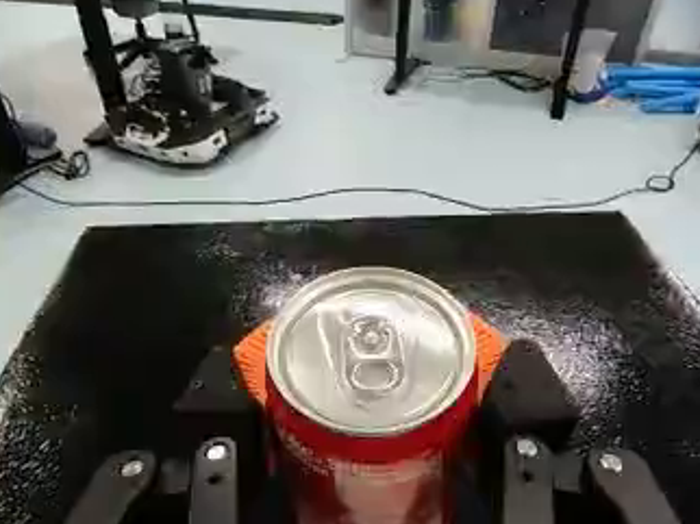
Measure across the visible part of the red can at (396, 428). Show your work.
Actual size ≈ 4.7 cm
Opposite edges: (277, 434), (464, 426)
Apparent size = √((464 - 277)² + (434 - 426)²) = 187 px
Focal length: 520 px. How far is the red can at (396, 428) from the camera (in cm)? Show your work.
Depth = focal length × actual size / apparent size = 520 × 4.7 / 187 = 13.1 cm
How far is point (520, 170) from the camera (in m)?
2.21
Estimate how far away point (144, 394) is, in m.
0.29
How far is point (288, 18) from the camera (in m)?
4.01
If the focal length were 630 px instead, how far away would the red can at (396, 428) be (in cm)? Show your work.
Depth = focal length × actual size / apparent size = 630 × 4.7 / 187 = 15.8 cm
